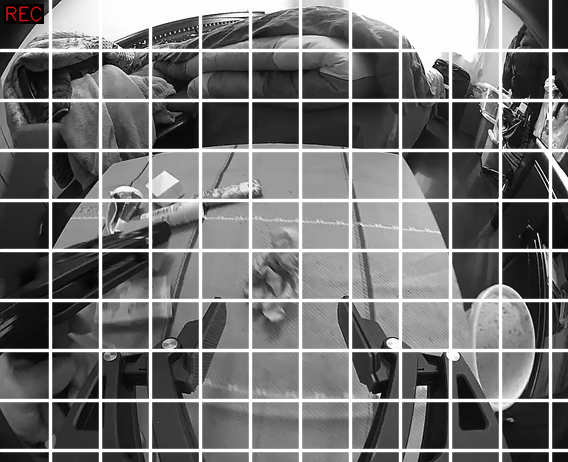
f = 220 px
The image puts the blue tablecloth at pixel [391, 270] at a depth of 178 millimetres.
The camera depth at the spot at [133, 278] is 171 millimetres.
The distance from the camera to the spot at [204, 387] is 129 millimetres.
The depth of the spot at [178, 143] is 629 millimetres.
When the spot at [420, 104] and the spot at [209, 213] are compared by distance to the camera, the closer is the spot at [209, 213].
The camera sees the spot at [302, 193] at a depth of 241 millimetres.
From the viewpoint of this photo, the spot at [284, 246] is 150 millimetres away.
